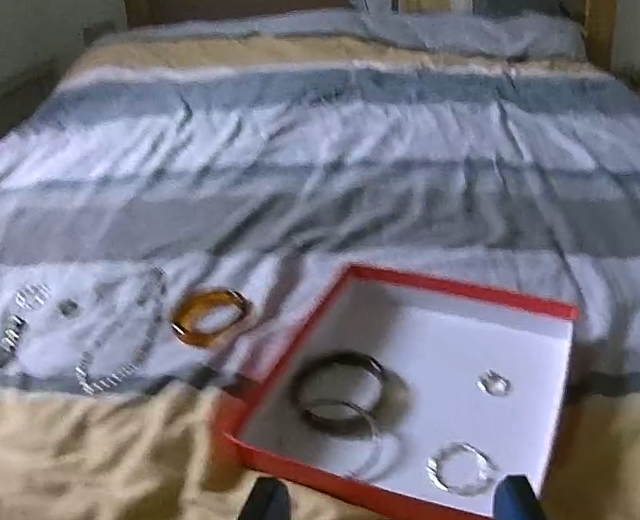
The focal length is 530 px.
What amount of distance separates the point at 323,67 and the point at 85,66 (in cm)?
82.5

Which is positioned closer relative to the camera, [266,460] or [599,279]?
[266,460]

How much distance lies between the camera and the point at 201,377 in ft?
1.344

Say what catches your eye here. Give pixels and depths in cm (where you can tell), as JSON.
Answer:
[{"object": "bed", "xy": [400, 184], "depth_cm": 68.8}, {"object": "dark bangle", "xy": [348, 392]}, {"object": "clear bracelet", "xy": [462, 466]}, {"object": "red box", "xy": [452, 287], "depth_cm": 43.9}, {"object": "small ring", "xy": [495, 384]}]

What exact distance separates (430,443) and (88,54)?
1.775 meters

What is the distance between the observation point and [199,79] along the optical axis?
1383 millimetres

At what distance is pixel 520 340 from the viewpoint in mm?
415

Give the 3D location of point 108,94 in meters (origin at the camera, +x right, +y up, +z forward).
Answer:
(-0.606, 0.485, 1.378)

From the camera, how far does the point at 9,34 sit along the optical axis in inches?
71.50

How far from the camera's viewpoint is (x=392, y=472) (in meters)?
0.333

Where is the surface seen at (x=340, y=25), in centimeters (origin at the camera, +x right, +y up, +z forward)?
(4.2, 73.5, 154.0)

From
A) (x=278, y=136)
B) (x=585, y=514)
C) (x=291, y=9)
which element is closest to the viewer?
(x=585, y=514)

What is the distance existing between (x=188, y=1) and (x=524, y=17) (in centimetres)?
122.3

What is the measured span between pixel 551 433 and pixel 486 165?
0.501 metres

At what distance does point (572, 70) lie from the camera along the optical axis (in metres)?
1.300

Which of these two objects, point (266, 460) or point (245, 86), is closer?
point (266, 460)

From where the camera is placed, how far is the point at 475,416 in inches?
14.18

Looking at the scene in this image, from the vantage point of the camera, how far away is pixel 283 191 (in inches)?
27.74
